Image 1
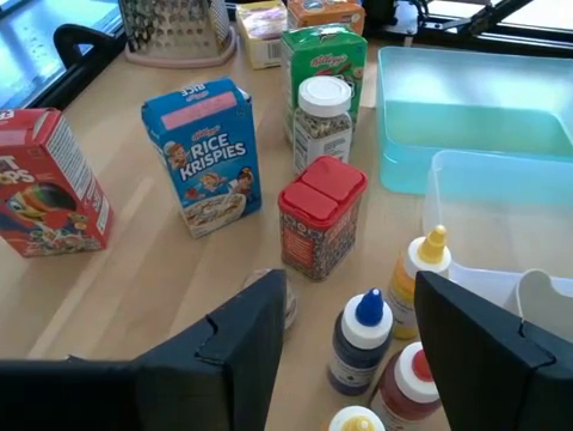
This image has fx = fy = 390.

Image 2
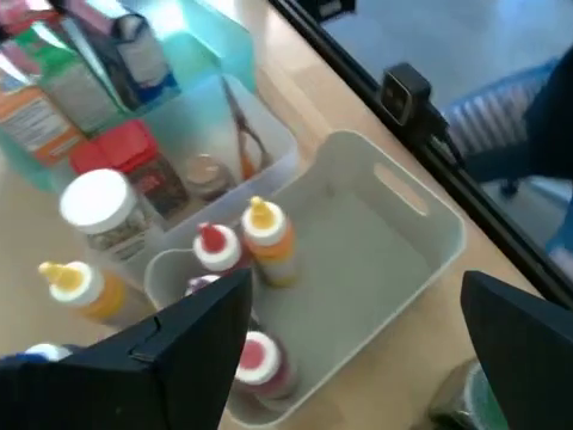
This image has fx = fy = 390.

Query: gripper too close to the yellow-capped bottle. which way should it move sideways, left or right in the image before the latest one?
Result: left
